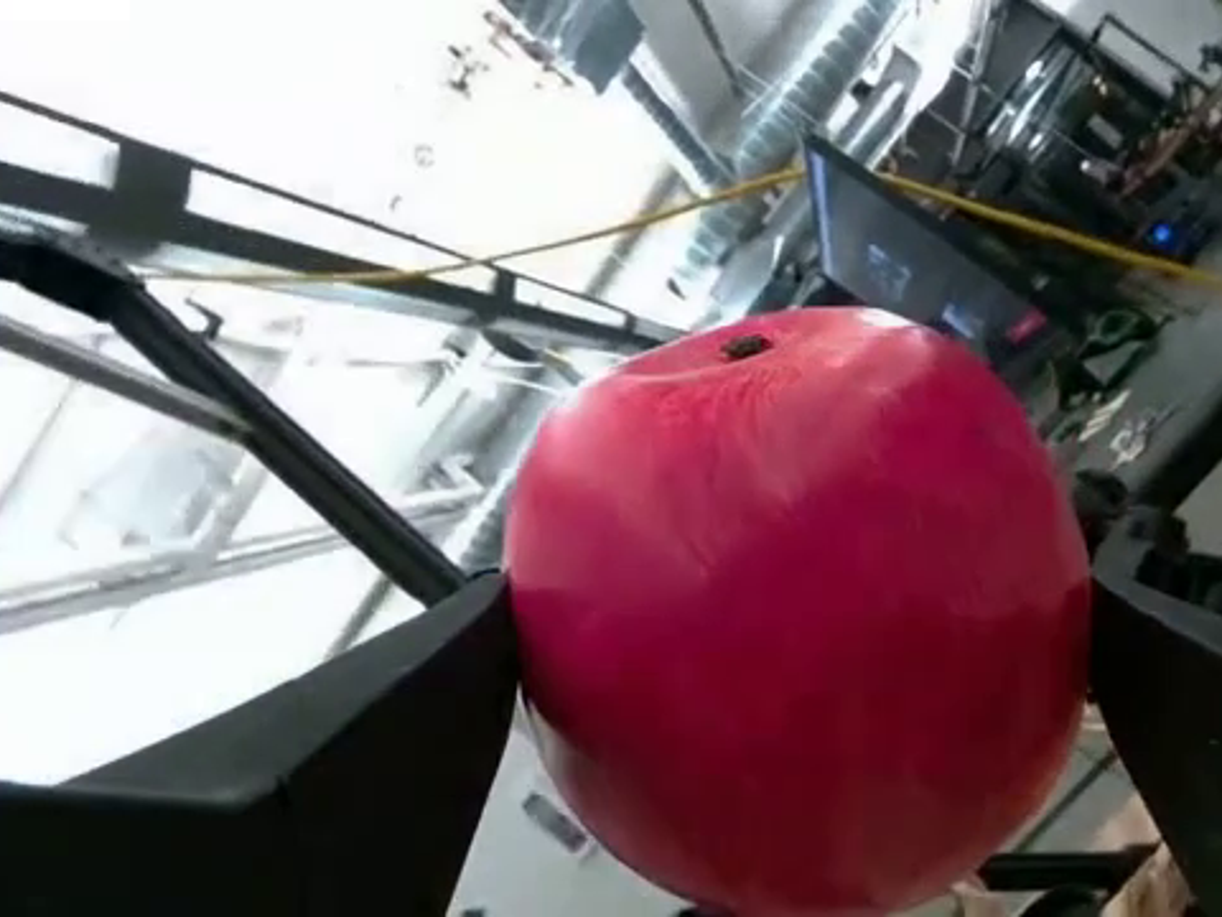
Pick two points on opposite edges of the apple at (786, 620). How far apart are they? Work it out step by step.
Real span ≈ 6.6 cm
Edges: (526, 663), (1087, 571)
Span in the image = √((1087 − 526)² + (663 − 571)²) = 568 px
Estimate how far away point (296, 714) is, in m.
0.067
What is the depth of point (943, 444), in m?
0.088
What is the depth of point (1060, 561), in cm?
9.3
